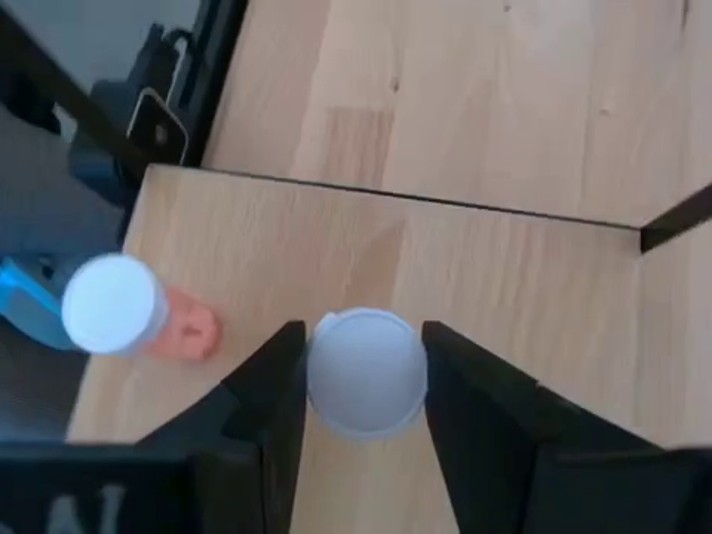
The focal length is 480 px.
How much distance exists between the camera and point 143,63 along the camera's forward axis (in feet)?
0.720

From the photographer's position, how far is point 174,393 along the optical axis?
6.91 inches

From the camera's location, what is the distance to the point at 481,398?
2.96 inches

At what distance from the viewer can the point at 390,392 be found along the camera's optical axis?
103 millimetres

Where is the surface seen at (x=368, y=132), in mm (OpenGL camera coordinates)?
(6, 69, -250)

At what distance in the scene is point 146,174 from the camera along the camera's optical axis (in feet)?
0.651

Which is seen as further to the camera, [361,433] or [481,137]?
[481,137]

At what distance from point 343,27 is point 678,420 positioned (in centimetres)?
24.9

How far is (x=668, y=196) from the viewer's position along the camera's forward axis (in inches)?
9.12

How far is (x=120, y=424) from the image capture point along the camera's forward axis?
17.3cm

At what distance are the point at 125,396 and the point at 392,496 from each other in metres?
0.104

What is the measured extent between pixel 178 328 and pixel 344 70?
0.174 metres

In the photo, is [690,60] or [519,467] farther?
[690,60]

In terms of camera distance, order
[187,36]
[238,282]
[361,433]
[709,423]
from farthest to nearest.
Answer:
1. [187,36]
2. [709,423]
3. [238,282]
4. [361,433]

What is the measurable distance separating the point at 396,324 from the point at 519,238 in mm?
97

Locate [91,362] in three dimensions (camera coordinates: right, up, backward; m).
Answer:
(-0.103, -0.037, -0.180)

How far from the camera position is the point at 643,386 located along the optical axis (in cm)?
21.1
